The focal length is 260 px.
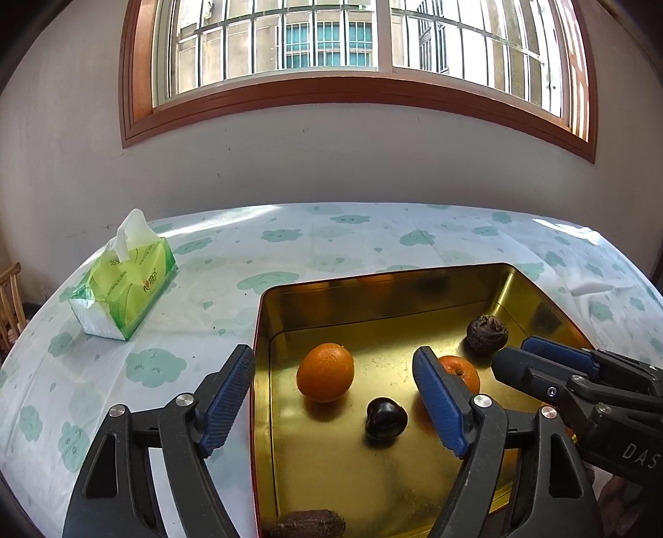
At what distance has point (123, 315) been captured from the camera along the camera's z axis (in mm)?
187

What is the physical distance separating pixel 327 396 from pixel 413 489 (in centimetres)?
8.1

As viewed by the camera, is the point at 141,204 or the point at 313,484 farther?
the point at 141,204

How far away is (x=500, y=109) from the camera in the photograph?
0.43 m

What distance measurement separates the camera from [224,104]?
45.8 centimetres

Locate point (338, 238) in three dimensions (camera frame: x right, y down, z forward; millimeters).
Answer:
(8, -61, 365)

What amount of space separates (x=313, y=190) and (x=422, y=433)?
565 mm

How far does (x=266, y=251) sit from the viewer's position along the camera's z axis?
0.34 m

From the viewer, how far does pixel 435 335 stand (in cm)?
20.5

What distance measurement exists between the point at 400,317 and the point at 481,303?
0.09 metres

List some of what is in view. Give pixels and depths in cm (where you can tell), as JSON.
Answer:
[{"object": "tissue pack", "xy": [124, 286], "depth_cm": 19.5}, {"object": "small dark fruit", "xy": [385, 418], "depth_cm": 12.6}, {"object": "bench", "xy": [332, 244], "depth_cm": 34.9}, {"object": "gold tin tray", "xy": [265, 373]}]

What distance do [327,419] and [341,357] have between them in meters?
0.04

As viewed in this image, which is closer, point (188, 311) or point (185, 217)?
point (188, 311)

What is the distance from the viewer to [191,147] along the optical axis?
518mm

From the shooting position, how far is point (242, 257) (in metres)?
0.33

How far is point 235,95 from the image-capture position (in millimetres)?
448

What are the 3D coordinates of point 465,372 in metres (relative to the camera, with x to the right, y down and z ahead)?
(0.082, 0.057, 0.134)

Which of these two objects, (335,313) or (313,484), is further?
(335,313)
